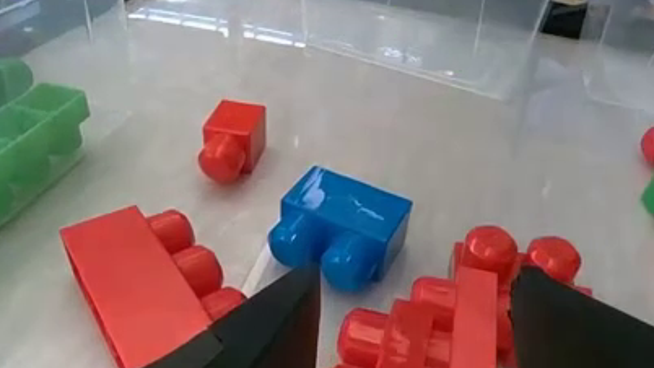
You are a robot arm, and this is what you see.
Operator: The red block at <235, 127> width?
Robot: 1.5 in
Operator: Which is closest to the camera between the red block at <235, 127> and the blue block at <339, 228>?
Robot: The blue block
